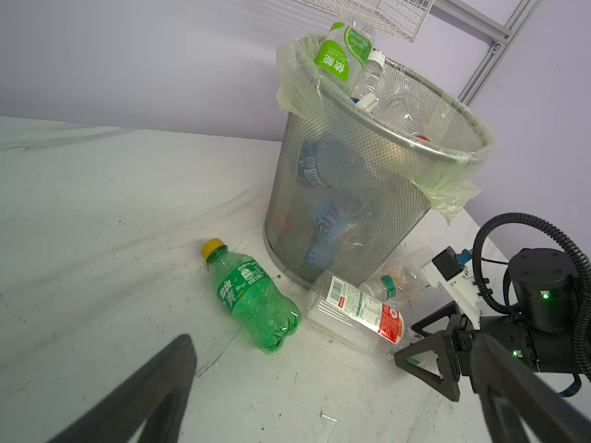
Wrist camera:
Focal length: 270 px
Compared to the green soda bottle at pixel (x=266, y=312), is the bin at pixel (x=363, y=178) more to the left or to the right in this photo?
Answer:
Right.
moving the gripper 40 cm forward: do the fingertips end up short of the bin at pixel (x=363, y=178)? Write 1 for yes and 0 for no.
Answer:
0
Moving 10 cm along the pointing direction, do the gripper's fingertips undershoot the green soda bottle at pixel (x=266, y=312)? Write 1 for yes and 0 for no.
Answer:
1
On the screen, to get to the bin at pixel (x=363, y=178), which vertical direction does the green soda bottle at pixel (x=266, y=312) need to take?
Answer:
Up.
